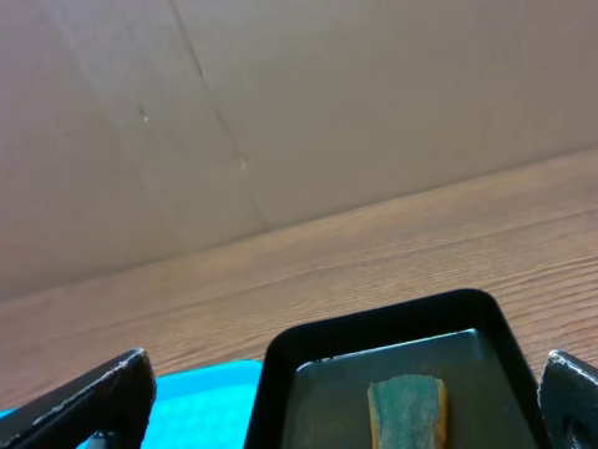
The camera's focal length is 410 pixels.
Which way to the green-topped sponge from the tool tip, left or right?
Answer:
That's right.
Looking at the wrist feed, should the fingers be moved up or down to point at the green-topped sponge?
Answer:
Nudge it down.
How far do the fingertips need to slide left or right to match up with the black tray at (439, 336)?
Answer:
For the black tray: 7.8 centimeters to the right.
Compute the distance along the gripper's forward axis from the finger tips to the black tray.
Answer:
19.8 centimeters more.
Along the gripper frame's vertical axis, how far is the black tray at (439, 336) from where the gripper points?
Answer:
Move the gripper 15.6 centimeters down.
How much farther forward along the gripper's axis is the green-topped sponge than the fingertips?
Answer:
Roughly 3.8 centimeters ahead of the tips.
